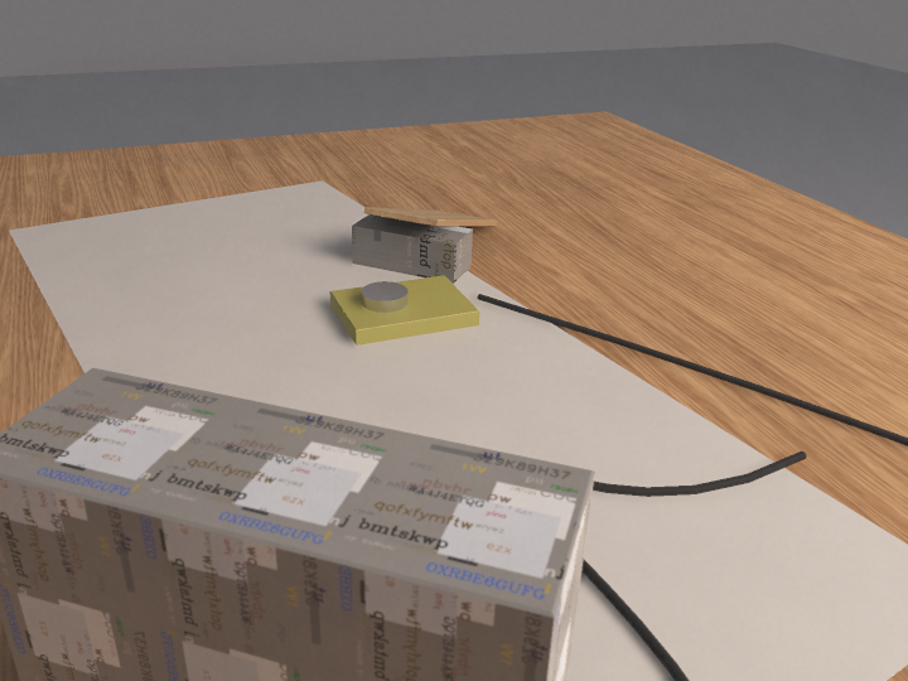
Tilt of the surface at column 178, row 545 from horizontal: 90 deg
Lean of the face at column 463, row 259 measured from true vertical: 0 deg
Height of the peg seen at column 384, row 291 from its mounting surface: 8 mm
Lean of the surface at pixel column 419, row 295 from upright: 90 deg
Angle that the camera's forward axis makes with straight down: 62 deg
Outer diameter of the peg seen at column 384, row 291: 31 mm
